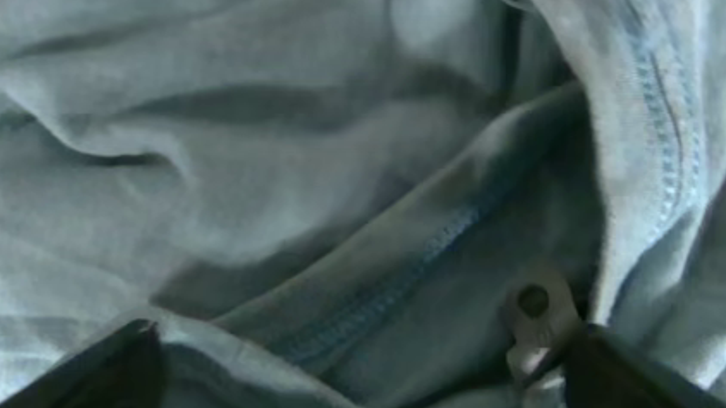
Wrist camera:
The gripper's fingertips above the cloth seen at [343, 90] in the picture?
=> no
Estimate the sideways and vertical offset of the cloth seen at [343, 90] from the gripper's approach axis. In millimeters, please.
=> 4 to the left, 33 up
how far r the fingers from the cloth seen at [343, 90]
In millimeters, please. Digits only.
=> 53
